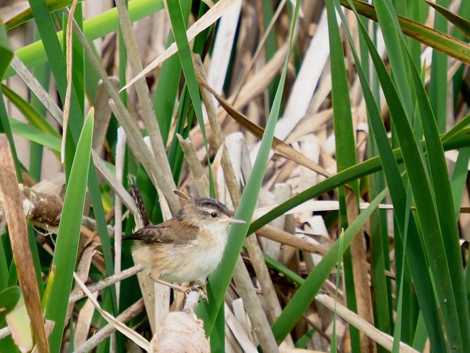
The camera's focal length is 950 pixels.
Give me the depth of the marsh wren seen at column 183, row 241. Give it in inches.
33.0 in

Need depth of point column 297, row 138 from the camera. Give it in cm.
85.5 cm

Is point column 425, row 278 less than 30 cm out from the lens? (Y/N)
N

